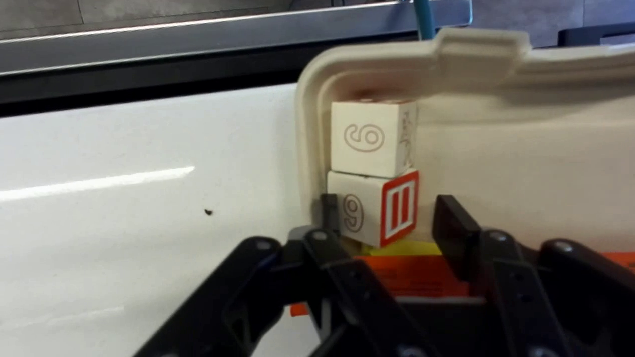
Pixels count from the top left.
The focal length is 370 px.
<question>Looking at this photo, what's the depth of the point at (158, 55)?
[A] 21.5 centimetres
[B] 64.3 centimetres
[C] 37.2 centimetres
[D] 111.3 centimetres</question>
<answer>[A] 21.5 centimetres</answer>
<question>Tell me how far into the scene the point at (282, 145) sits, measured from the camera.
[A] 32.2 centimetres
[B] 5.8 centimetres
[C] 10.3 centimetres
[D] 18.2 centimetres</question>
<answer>[D] 18.2 centimetres</answer>
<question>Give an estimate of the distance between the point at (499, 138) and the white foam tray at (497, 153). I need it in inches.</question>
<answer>0.3 inches</answer>
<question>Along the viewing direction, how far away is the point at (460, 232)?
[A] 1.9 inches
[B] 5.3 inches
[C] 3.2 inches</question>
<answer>[B] 5.3 inches</answer>
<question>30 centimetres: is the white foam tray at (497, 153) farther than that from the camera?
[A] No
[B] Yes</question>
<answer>[A] No</answer>
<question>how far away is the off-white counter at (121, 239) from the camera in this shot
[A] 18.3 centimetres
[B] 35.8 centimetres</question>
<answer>[A] 18.3 centimetres</answer>
